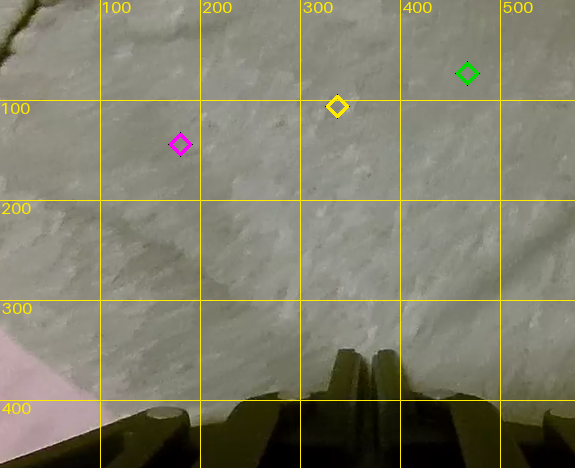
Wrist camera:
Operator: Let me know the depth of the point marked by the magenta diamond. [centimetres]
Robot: 19.6 centimeters.
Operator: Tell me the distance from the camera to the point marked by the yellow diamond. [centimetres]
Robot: 19.8 centimeters.
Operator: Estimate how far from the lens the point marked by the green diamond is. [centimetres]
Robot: 19.4 centimeters.
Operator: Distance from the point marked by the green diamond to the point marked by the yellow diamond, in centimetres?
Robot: 4.6 centimeters.
